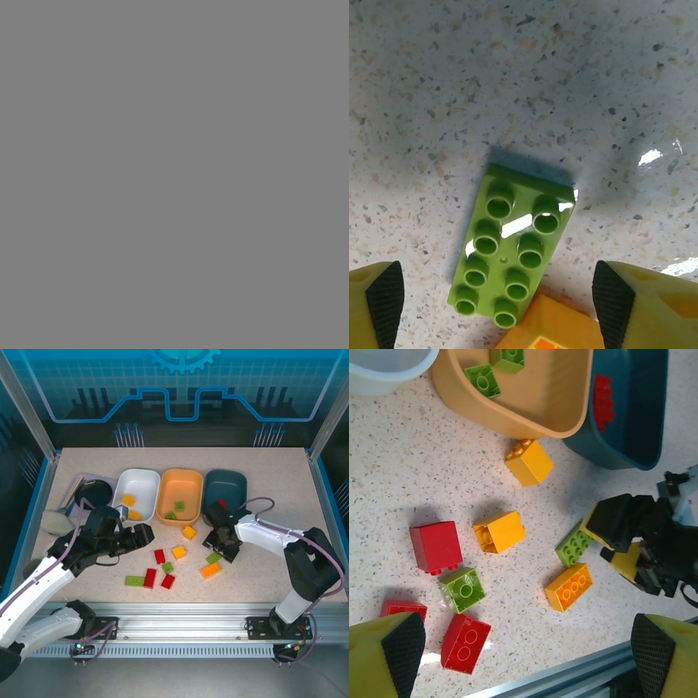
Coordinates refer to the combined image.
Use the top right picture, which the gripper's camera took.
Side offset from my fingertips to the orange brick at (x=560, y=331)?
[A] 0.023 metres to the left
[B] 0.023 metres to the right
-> B
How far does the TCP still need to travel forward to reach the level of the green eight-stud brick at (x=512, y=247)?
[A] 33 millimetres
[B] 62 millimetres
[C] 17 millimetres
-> C
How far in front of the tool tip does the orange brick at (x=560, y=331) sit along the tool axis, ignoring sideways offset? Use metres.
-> 0.005 metres.
